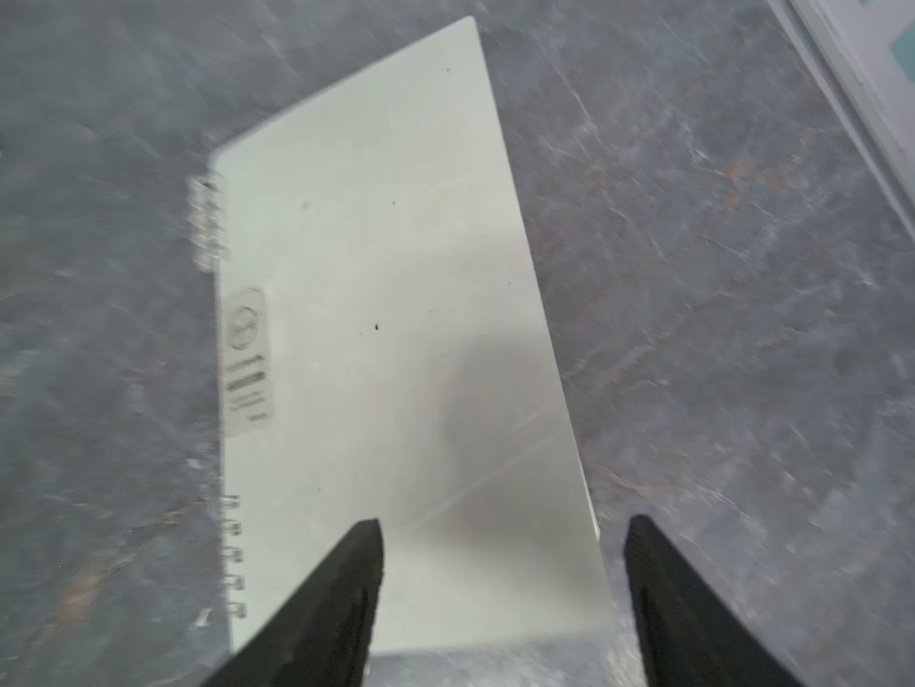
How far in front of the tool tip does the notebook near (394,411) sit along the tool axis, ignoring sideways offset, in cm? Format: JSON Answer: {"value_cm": 7.0}
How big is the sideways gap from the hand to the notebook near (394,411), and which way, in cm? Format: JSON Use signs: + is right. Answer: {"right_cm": -4.7}
